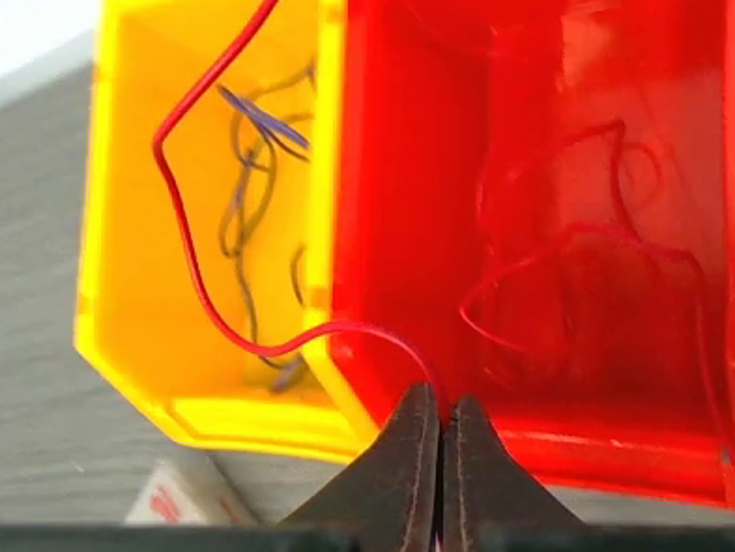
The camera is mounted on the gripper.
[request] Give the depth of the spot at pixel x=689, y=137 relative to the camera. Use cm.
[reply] About 23.5 centimetres.
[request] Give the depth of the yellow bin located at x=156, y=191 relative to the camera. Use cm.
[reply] About 30.6 centimetres.
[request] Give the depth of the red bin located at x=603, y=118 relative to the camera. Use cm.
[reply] About 25.4 centimetres.
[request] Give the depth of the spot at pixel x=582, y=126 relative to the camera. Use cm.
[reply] About 25.8 centimetres.
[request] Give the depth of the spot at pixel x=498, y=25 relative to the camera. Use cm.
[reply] About 27.9 centimetres.
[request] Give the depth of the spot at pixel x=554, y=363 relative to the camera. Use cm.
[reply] About 25.3 centimetres.
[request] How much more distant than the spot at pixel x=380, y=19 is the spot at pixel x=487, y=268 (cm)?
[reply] By about 4.4 centimetres.
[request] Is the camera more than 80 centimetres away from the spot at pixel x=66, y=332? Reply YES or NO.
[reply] NO
